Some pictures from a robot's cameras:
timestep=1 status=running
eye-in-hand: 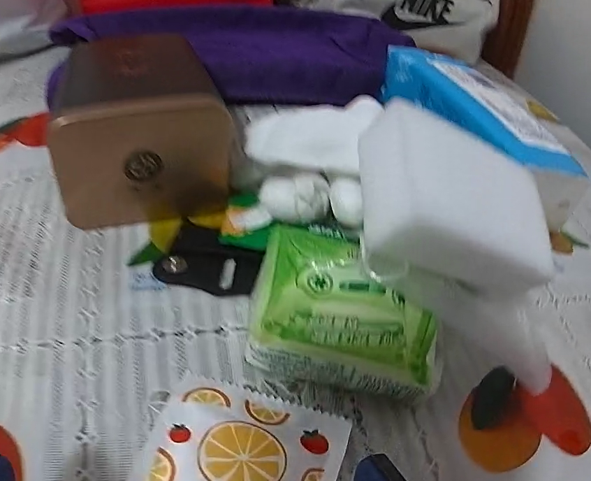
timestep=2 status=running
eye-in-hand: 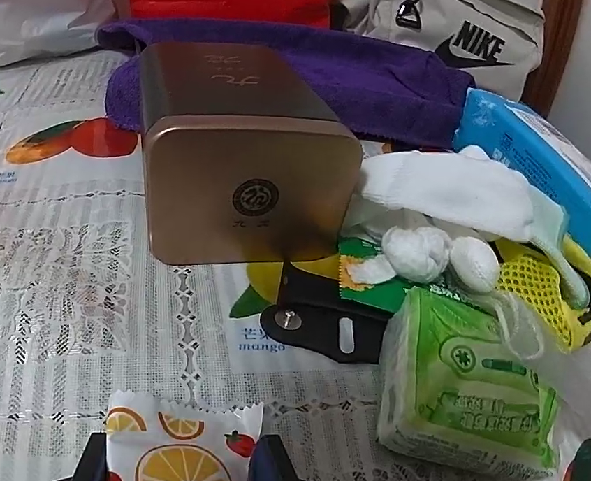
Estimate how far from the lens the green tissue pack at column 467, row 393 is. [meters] 0.124
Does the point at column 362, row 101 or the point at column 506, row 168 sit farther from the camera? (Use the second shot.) point at column 362, row 101
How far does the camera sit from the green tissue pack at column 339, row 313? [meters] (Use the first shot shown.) 0.149
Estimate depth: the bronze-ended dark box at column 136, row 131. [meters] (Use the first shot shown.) 0.171
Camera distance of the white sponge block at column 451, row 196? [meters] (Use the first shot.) 0.135
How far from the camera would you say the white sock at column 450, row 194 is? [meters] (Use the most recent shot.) 0.161
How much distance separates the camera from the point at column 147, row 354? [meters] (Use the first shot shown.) 0.149
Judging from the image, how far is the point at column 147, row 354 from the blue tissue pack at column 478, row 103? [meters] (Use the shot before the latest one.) 0.256
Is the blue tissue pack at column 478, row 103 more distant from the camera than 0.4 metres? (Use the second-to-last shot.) No.
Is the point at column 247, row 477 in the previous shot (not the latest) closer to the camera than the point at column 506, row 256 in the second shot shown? Yes.
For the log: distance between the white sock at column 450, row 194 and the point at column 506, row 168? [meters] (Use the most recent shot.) 0.031
